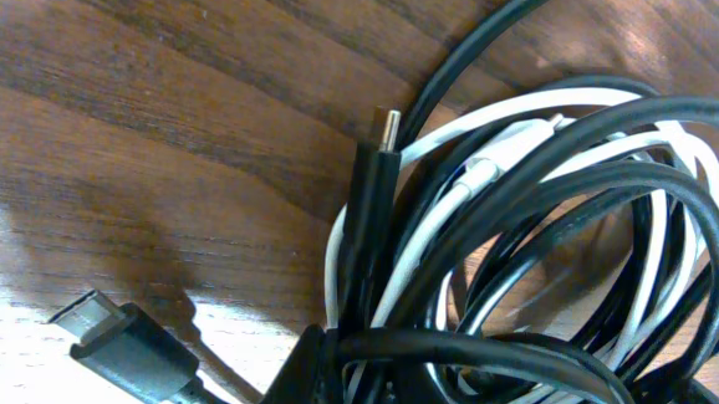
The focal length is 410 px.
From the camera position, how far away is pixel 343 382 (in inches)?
3.13

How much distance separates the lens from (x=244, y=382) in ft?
0.325

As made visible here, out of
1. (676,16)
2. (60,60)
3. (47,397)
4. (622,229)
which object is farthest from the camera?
(622,229)

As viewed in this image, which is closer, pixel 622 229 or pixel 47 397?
pixel 47 397

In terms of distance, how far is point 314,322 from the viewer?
100 mm

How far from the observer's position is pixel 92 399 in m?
0.085

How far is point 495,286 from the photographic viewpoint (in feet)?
0.315

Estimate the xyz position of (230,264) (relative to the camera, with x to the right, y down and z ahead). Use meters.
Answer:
(-0.027, 0.013, 0.085)

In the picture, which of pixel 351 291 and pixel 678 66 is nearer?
pixel 351 291

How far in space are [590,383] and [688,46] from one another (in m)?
0.097

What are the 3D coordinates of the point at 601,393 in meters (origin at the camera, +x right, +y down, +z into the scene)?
(0.049, 0.039, 0.081)

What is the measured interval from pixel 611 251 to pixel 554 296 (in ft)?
0.082

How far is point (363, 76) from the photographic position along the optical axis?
79 millimetres

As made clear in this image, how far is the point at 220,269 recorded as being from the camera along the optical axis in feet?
0.276

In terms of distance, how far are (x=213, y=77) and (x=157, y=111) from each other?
11 millimetres

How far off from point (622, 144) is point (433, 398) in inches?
2.48

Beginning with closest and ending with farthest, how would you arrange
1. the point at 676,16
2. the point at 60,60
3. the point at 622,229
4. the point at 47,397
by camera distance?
the point at 60,60 → the point at 47,397 → the point at 676,16 → the point at 622,229

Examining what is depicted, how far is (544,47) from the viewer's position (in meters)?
0.093

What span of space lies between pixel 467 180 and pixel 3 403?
0.329 ft

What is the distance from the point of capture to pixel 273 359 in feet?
0.328

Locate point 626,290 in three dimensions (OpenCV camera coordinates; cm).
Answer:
(7.9, 2.6, 11.9)

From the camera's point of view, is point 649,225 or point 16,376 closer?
point 16,376
